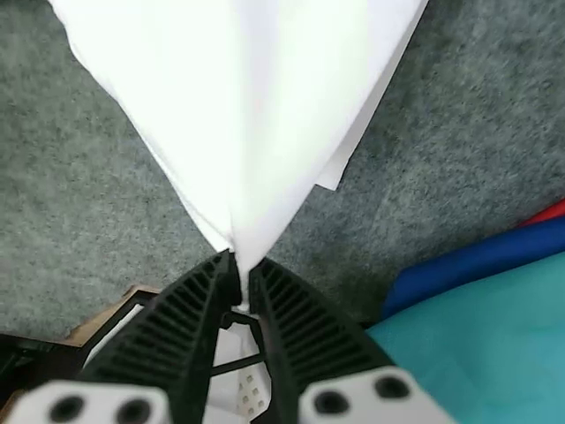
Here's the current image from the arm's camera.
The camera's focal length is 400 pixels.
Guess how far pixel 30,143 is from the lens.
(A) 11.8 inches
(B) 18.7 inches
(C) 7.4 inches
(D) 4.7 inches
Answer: (C)
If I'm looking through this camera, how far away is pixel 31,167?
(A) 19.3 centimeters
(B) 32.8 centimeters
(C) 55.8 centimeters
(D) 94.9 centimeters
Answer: (A)
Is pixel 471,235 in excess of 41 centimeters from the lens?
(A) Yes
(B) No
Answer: (B)
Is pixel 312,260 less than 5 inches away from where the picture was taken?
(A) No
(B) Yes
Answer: (A)
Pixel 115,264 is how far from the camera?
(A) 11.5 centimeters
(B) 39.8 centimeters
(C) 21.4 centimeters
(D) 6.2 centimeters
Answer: (C)
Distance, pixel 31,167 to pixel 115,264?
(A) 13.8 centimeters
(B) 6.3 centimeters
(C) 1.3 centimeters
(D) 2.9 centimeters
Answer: (B)
